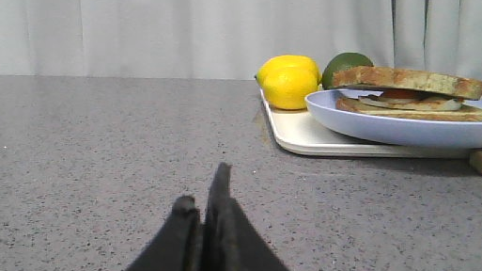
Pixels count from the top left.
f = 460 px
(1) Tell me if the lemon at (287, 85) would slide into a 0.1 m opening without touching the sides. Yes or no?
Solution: Yes
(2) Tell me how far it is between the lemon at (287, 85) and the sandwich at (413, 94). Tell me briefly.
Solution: Around 0.149 m, point to point.
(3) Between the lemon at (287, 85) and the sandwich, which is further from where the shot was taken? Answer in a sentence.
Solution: The lemon lies farther out.
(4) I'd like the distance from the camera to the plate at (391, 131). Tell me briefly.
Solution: 0.410 m from the camera.
